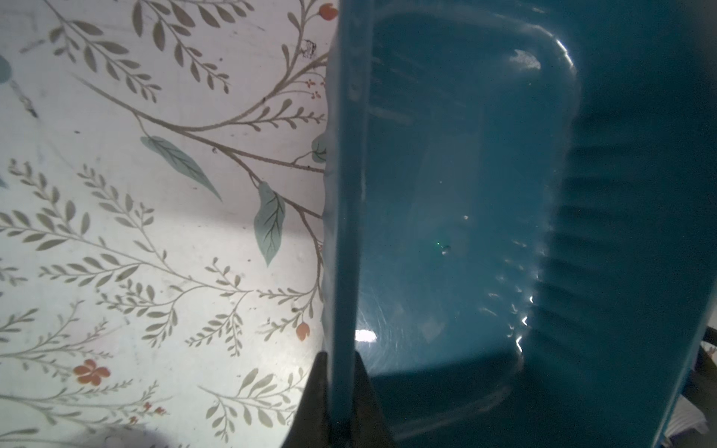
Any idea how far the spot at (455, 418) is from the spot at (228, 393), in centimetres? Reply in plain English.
The spot at (228, 393) lies at a distance from the spot at (455, 418) of about 15.1 cm.
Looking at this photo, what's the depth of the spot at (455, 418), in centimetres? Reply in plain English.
Seen from the camera, the spot at (455, 418) lies at a depth of 17.3 cm.
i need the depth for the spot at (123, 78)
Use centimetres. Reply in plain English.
The depth of the spot at (123, 78) is 11.1 cm.
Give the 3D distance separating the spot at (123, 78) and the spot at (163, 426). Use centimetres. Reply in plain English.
Measured in 3D, the distance from the spot at (123, 78) to the spot at (163, 426) is 16.9 cm.
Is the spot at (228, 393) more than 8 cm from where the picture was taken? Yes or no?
yes
